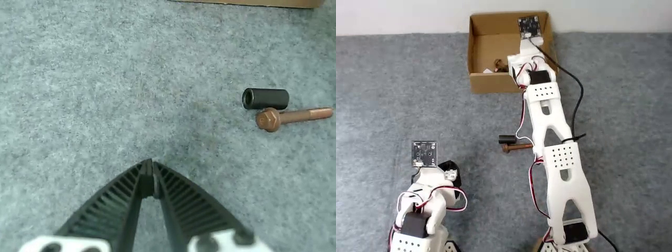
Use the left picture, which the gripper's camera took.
direct distance the copper bolt at pixel x=292, y=115–the loose black sleeve at pixel x=265, y=99 (inches) = 1
the loose black sleeve at pixel x=265, y=99 distance to camera (inches) = 8
